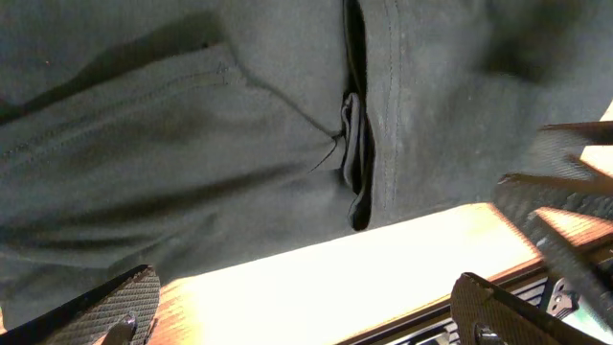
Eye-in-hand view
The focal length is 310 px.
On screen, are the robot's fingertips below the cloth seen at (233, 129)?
Yes.
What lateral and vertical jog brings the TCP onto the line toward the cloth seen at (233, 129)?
For a straight-on approach to the cloth seen at (233, 129), shift the end effector 0.039 m left and 0.020 m up.
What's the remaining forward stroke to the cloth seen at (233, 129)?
Looking down the gripper's axis, the fingertips are behind the cloth seen at (233, 129) by 0.088 m.
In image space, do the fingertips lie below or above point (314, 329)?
The fingertips appear above point (314, 329) in the photo.
